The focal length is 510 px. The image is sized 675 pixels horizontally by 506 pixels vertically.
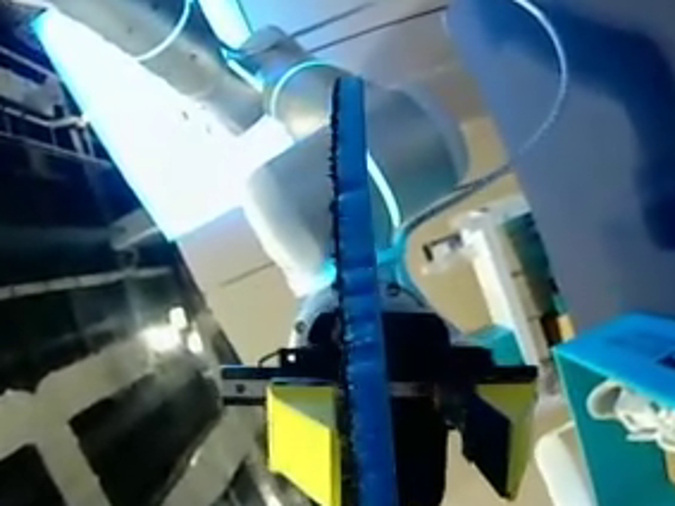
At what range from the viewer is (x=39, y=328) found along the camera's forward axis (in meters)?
4.428

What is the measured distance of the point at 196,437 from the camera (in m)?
5.895

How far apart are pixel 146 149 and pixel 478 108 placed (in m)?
1.392

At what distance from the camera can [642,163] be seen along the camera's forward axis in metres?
0.492

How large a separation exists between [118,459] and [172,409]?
1.179 metres

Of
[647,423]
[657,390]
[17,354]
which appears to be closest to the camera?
[657,390]

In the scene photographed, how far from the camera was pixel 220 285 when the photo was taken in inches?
91.59

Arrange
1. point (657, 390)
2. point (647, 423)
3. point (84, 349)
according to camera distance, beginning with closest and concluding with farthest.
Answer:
point (657, 390) < point (647, 423) < point (84, 349)

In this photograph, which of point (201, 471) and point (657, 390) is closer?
point (657, 390)

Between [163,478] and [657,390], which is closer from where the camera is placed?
[657,390]

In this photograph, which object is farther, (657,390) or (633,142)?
(633,142)

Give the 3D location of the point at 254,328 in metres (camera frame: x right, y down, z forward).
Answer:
(-0.405, 0.354, 2.389)

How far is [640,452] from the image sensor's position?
62.8 centimetres

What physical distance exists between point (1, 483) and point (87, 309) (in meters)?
2.274

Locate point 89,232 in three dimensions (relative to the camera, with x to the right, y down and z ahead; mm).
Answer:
(-3003, -318, 5597)

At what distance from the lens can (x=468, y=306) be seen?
2.298m

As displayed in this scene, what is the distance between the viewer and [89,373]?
4809 mm

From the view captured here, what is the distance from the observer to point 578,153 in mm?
651

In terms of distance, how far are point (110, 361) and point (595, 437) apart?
545.3 cm

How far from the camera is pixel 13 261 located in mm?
4421

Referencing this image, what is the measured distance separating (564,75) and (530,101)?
0.506 feet

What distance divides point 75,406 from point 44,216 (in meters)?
2.152

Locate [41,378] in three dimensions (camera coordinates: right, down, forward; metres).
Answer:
(-2.905, 1.101, 4.191)
